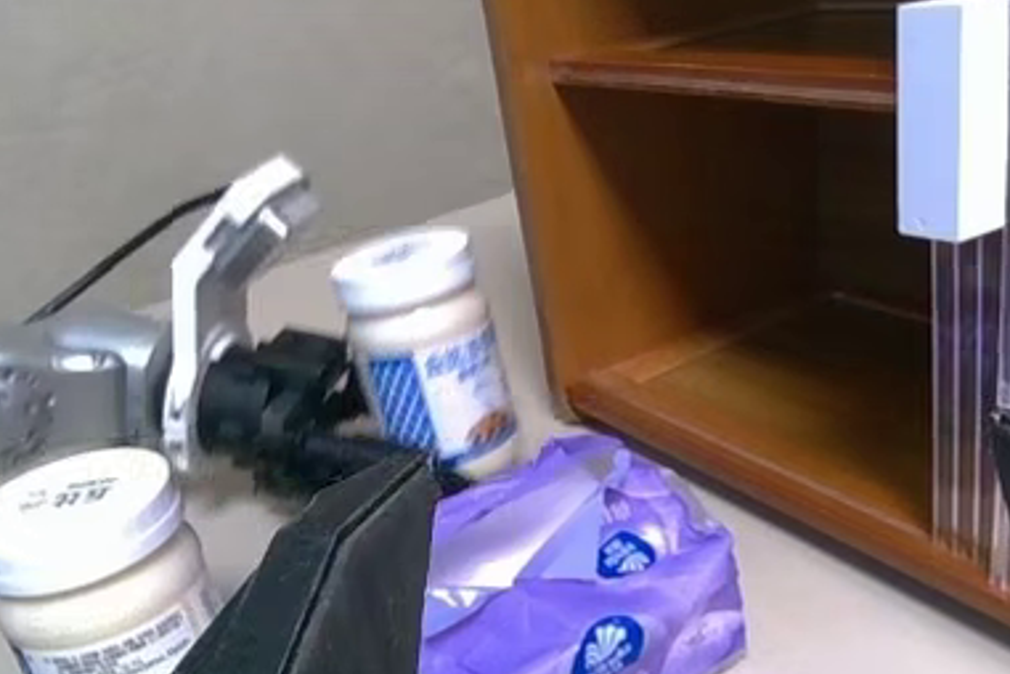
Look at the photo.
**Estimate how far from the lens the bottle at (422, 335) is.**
40.7 centimetres

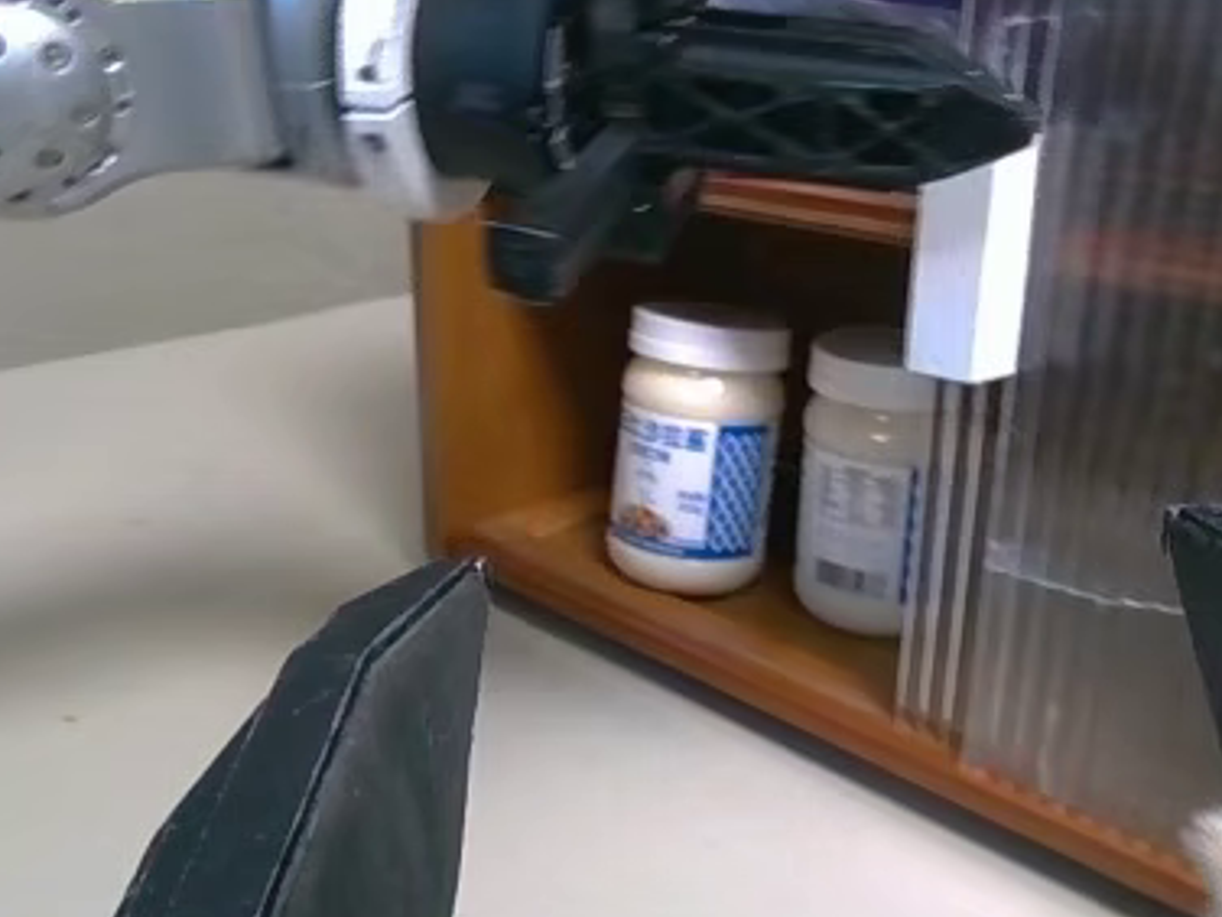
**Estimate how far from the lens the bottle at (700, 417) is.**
41.5 centimetres

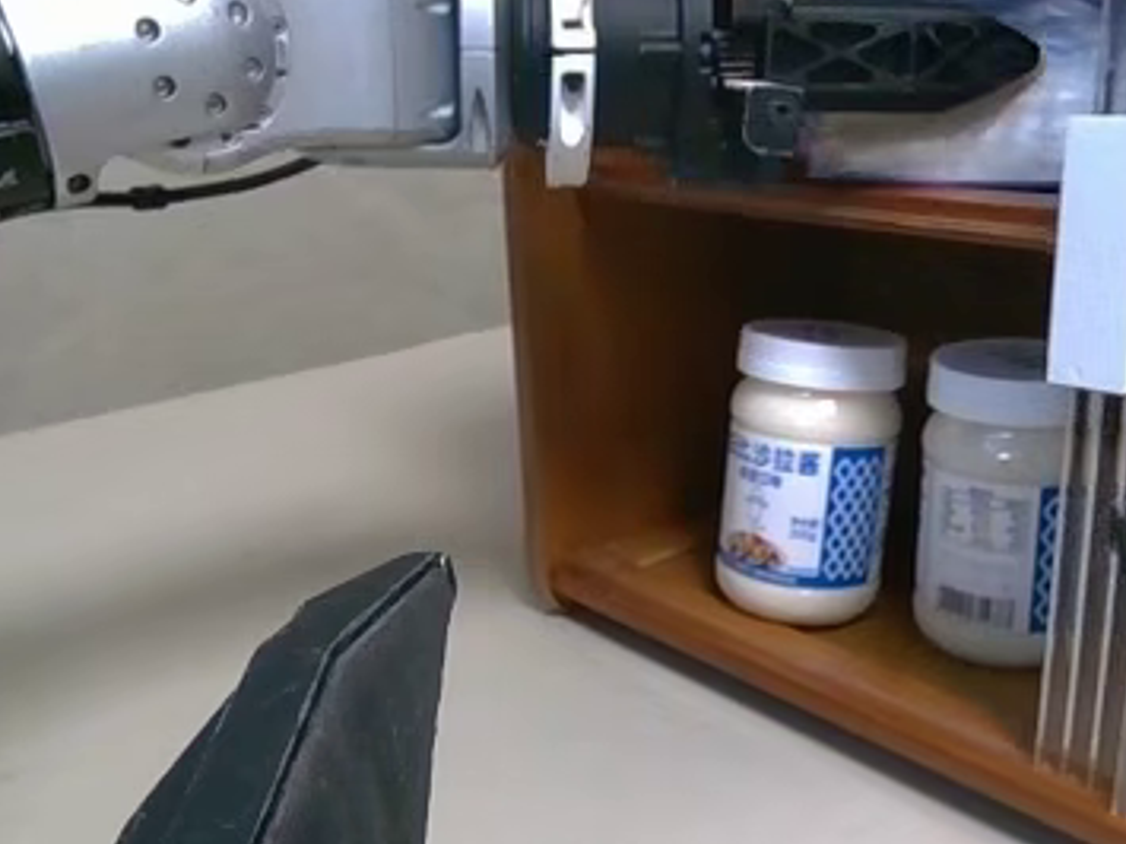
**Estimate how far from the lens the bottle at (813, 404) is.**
39.0 centimetres

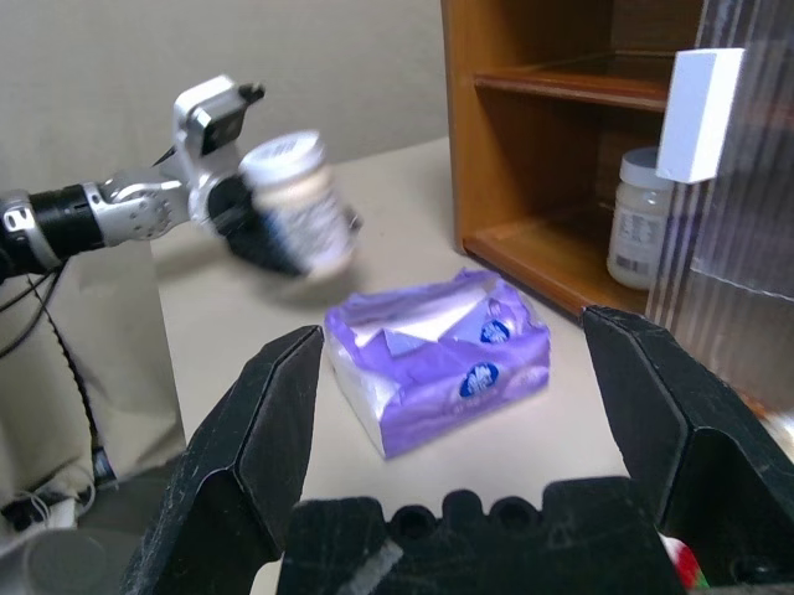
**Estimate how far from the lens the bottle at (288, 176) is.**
32.0 centimetres

